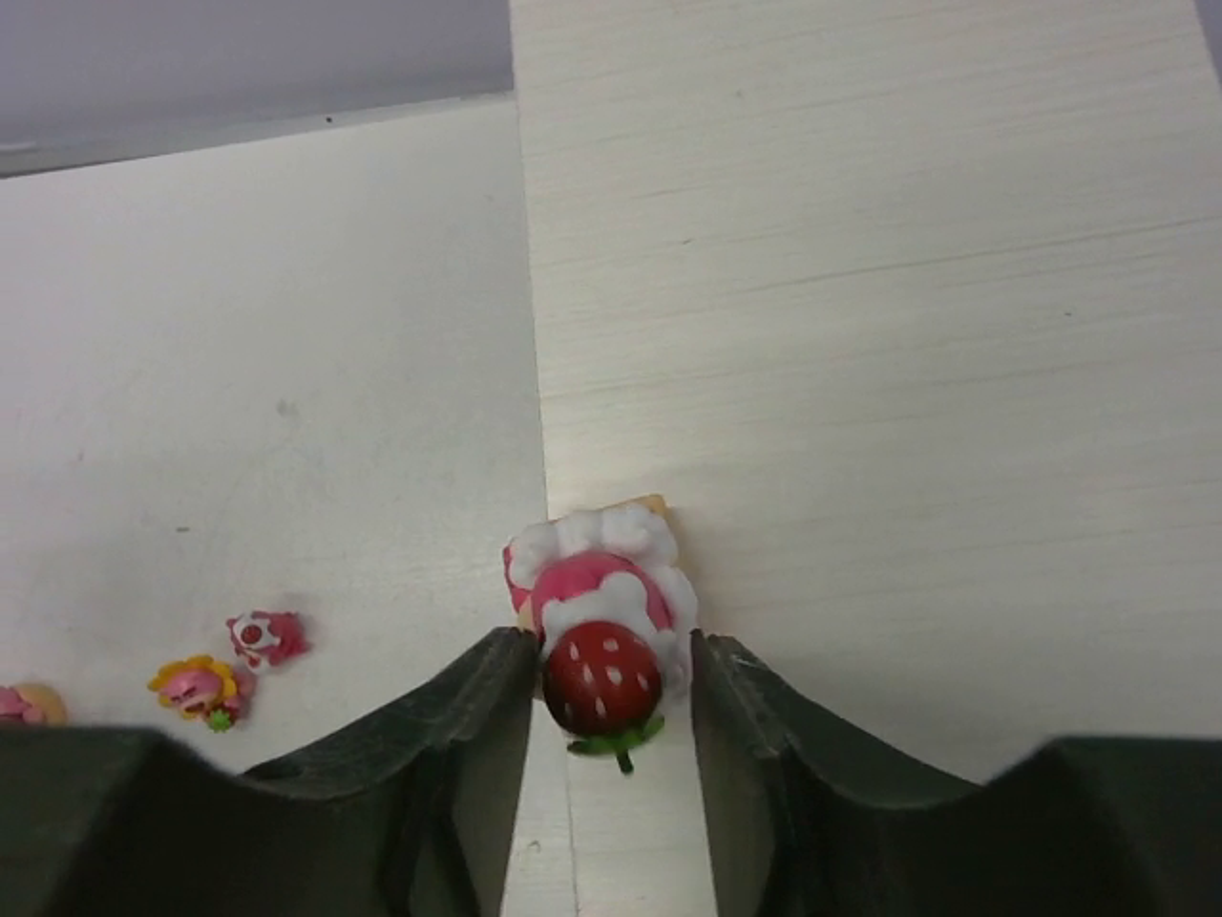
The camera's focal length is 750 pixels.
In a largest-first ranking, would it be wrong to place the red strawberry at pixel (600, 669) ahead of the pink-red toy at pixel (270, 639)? yes
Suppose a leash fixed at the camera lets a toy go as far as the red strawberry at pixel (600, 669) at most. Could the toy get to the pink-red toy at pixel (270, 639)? no
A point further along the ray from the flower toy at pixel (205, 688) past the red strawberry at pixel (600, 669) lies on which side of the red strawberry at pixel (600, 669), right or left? right
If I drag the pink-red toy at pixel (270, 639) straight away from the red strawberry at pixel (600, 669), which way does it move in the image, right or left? left
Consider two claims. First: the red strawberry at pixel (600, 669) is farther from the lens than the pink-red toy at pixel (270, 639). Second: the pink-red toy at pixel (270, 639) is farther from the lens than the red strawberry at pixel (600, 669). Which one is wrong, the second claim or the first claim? the first claim
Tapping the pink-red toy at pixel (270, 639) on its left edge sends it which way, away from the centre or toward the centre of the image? toward the centre
